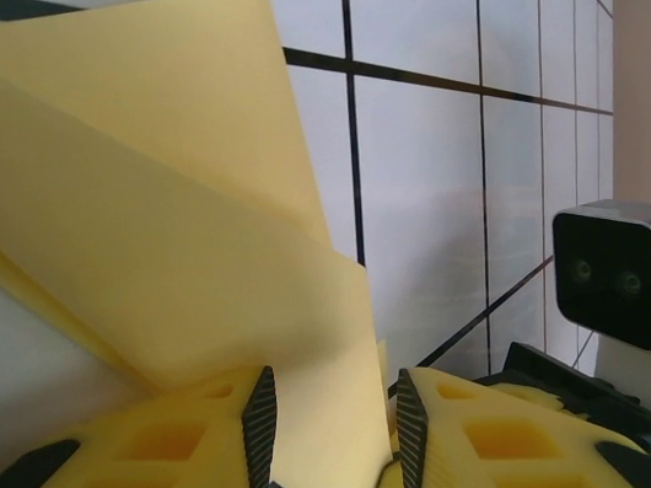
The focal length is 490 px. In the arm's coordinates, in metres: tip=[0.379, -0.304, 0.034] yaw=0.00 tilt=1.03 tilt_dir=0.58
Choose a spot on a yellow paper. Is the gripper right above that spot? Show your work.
Yellow paper: pixel (197, 283)
Spot straight below the gripper: (262, 370)
Gap right in the picture ~ -0.017 m
Gap up in the picture ~ 0.020 m
Picture right, in the arm's axes = (cos(yaw), sin(yaw)) = (cos(0.00), sin(0.00)) = (1.000, 0.000)
Picture up, in the arm's axes = (-sin(yaw), cos(yaw)) = (0.000, 1.000)
Move = gap right * picture right + gap up * picture up = -0.017 * (1.000, 0.000) + 0.020 * (0.000, 1.000) = (-0.017, 0.020) m
Goal = tip + move = (0.379, -0.304) + (-0.017, 0.020) = (0.362, -0.284) m
Length of the move = sqrt((-0.017)**2 + 0.020**2) = 0.026 m
Lined up (within 0.02 m)? 0.026 >= 0.02, so no
